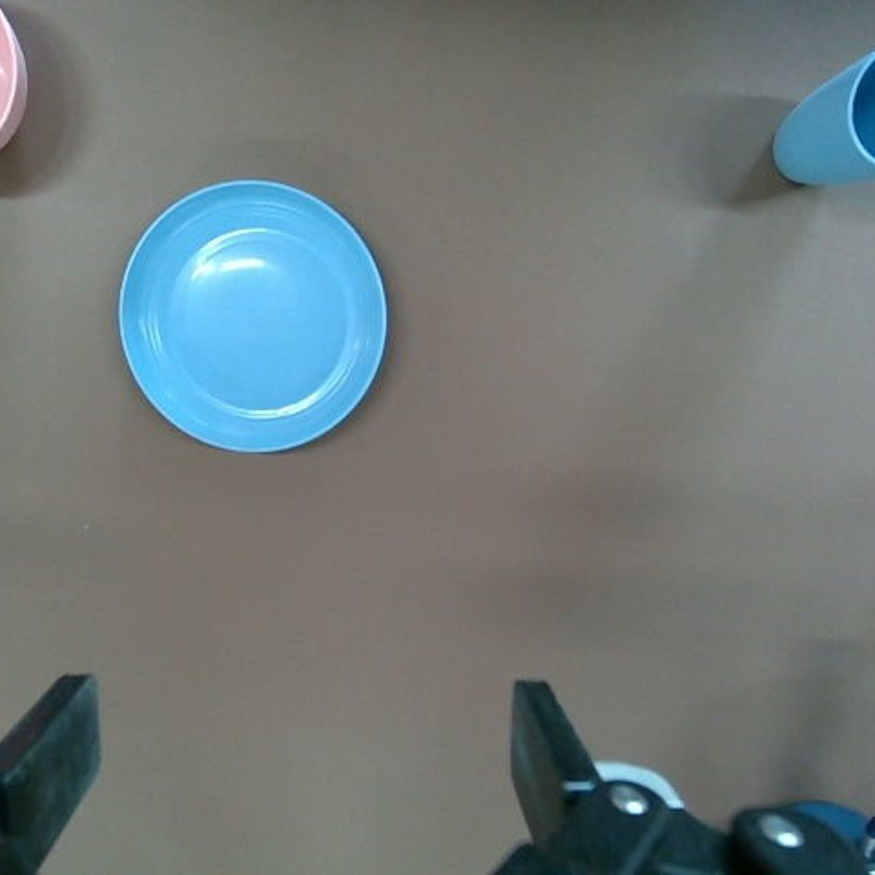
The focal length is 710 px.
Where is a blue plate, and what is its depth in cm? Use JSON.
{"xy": [254, 299], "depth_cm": 54.0}
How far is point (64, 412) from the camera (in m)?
0.56
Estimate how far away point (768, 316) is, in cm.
53.7
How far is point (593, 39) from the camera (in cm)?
50.7
